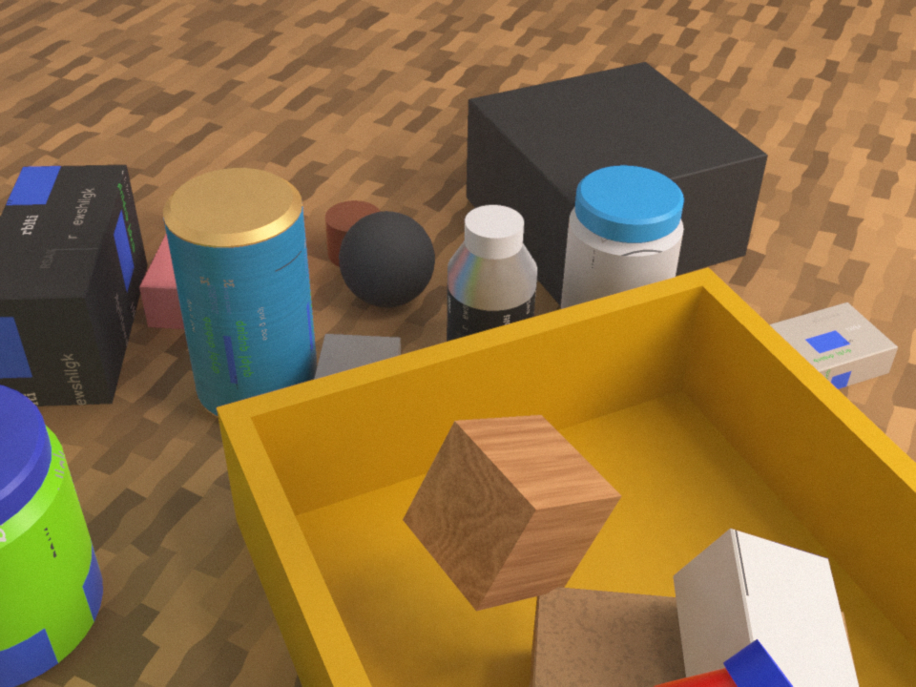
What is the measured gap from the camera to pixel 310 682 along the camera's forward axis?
0.433 metres

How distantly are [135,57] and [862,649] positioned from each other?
72.2cm

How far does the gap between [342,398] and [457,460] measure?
0.096 metres

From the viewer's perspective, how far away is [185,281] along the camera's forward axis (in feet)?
1.726

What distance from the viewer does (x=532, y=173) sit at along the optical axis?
64.7cm

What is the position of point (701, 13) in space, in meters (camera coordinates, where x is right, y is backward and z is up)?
(0.221, -0.993, 0.299)

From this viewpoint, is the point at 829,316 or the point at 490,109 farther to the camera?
the point at 490,109

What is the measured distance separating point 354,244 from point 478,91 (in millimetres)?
295

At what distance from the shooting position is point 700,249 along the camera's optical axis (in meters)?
0.681

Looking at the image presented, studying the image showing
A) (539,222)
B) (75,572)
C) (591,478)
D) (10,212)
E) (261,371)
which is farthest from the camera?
(539,222)

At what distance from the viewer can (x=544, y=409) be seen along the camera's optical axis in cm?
56.2

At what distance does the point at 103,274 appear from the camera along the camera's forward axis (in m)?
0.581

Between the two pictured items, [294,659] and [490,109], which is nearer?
[294,659]

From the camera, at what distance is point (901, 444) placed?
0.577 meters

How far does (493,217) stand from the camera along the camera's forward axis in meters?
0.561

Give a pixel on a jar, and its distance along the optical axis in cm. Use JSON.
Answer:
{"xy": [621, 233], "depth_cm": 56.2}

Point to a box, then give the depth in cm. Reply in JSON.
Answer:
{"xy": [605, 129], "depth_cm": 67.6}

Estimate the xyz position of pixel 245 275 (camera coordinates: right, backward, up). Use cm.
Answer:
(-10.0, -51.4, 3.2)

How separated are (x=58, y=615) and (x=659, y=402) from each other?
319 mm
